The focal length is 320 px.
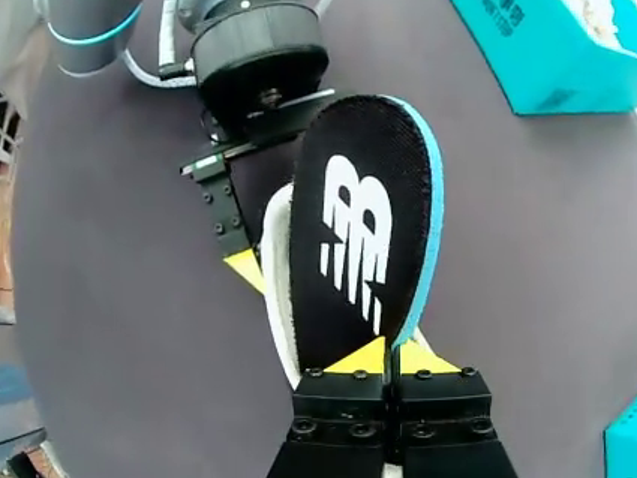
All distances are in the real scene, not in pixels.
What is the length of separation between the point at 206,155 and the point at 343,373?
0.516 feet

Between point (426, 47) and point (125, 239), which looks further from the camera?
point (426, 47)

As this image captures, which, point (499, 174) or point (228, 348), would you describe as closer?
point (228, 348)

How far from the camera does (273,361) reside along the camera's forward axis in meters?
0.239

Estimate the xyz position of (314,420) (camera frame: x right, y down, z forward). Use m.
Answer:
(-0.004, 0.050, 0.078)

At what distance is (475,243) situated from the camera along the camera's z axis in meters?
0.257

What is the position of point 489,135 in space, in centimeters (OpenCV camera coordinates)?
(17.3, -10.9, 27.9)

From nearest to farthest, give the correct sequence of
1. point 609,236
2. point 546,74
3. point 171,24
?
point 171,24, point 546,74, point 609,236

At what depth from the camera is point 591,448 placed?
0.675 ft

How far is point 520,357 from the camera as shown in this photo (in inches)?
9.28

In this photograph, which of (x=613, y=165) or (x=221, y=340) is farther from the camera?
(x=613, y=165)

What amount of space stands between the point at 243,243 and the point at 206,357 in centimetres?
11.4

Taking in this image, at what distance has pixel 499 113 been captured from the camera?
28.6cm

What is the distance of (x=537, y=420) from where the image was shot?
0.221m

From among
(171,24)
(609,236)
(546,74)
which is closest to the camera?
(171,24)

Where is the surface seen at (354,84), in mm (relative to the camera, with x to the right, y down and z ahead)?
(30, -154, 287)

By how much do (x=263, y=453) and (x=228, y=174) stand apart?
0.222 m

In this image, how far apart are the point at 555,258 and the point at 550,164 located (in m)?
0.111

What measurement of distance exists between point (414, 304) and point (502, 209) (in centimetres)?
22.2

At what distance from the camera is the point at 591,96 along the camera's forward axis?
0.245 metres

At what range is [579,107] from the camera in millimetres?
271

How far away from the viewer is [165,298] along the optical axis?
247mm

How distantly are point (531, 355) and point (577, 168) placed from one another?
23.2 cm
